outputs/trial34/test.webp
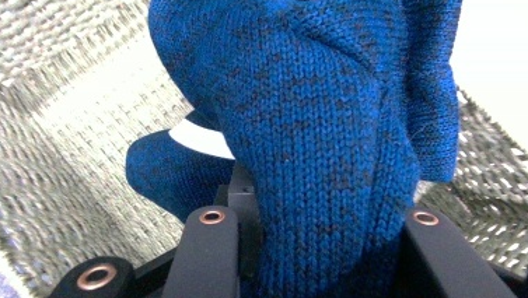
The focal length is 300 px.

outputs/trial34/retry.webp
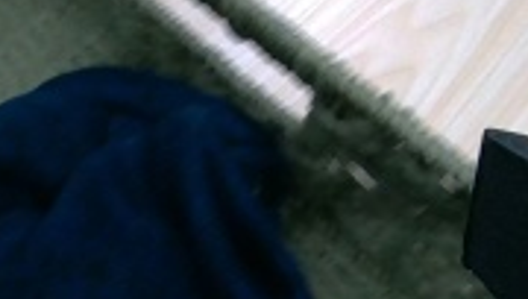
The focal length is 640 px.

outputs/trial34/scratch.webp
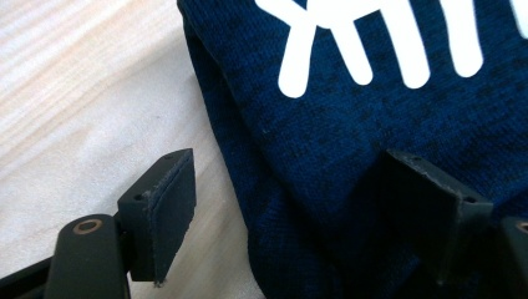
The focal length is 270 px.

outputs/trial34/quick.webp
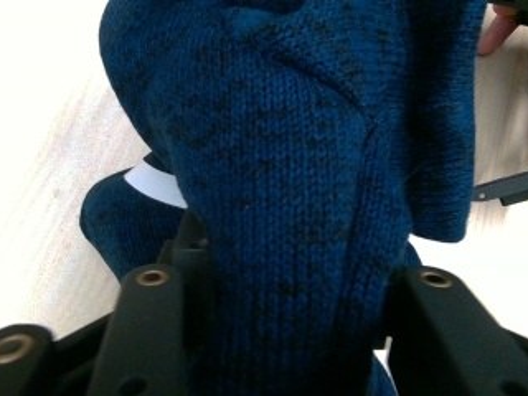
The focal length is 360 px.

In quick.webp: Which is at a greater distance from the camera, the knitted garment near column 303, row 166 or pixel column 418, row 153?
pixel column 418, row 153
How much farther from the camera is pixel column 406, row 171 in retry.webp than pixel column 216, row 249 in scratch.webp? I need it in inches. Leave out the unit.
2.8
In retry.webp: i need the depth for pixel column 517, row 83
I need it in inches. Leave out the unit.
12.3
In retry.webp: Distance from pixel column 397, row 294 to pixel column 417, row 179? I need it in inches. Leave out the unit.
3.8
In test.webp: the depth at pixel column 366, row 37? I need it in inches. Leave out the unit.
3.1
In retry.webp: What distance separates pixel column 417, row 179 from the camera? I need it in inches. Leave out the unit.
7.0
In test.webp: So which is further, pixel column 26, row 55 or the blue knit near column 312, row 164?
pixel column 26, row 55
